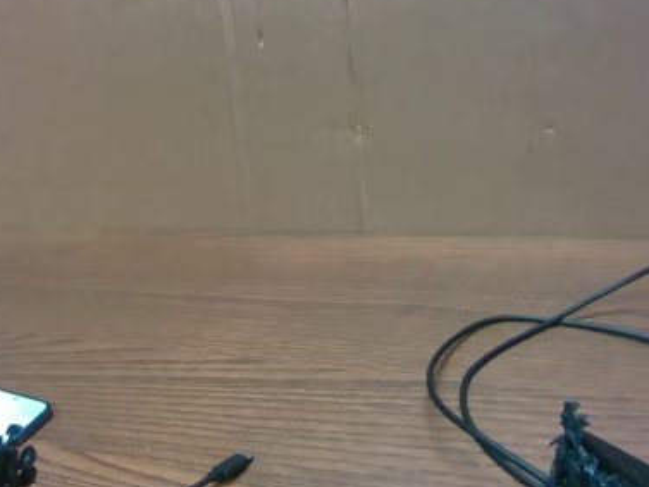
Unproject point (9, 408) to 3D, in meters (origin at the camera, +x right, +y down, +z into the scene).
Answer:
(-0.243, 0.127, 0.410)

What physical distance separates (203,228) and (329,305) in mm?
277

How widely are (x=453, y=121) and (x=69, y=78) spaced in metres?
0.482

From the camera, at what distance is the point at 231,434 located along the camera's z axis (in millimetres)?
374

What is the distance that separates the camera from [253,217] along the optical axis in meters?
0.702

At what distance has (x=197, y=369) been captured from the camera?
0.447 m

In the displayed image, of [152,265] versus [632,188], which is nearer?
[632,188]

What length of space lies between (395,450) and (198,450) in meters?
0.128

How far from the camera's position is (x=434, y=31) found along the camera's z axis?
1.844 feet

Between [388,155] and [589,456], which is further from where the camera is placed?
[388,155]

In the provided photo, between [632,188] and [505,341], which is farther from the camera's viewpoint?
[632,188]

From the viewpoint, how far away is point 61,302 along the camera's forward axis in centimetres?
58.1

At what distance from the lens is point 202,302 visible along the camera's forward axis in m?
0.553

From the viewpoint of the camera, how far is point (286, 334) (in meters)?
0.481

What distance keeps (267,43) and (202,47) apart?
0.081 m

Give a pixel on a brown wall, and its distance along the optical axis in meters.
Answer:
(291,86), 0.625 meters

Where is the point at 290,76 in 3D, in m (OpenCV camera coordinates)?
(-0.039, -0.184, 0.620)

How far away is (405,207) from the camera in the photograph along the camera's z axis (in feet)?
2.104
